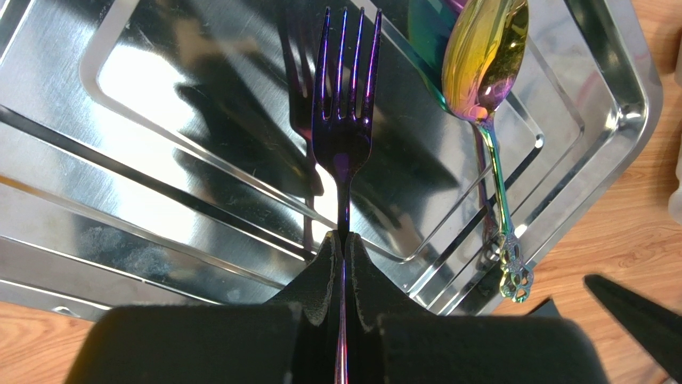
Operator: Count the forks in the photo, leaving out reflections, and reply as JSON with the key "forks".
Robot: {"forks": 1}
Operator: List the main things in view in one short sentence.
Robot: A fork held by a black gripper, a shiny spoon and a metal tray on a wooden surface are in view.
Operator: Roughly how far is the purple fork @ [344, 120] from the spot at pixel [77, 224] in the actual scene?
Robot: Straight line: 11.4 centimetres.
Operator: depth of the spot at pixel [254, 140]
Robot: Looks like 14.6 centimetres.
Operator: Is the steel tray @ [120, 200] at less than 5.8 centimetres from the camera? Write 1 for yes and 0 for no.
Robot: 0
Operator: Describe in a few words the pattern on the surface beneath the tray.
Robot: Light brown wood grain
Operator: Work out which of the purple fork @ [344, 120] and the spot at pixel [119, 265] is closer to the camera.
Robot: The purple fork @ [344, 120], it seems.
